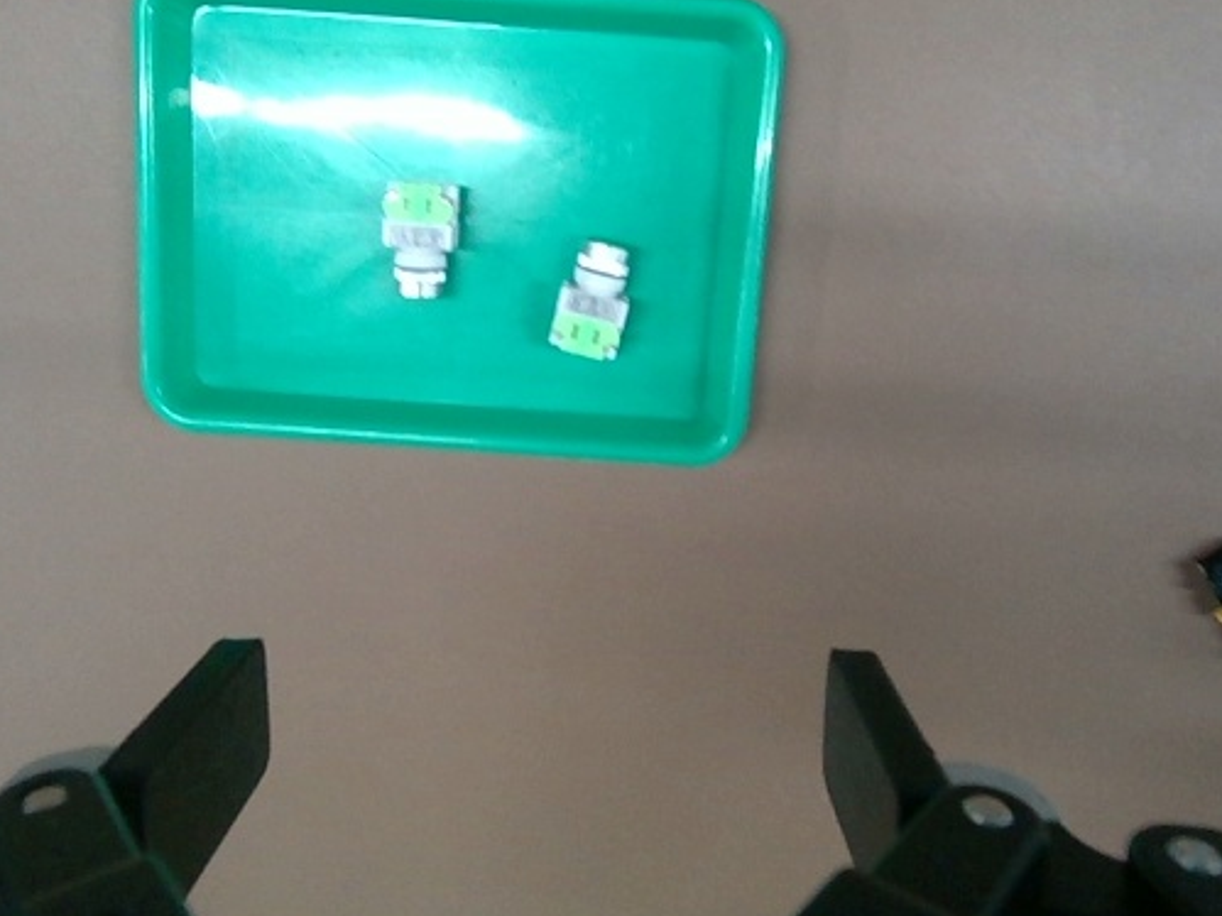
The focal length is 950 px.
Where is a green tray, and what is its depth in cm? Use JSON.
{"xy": [591, 113], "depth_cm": 51.9}
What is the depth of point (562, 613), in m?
0.577
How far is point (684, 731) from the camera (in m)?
0.594
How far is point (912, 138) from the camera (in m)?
0.524
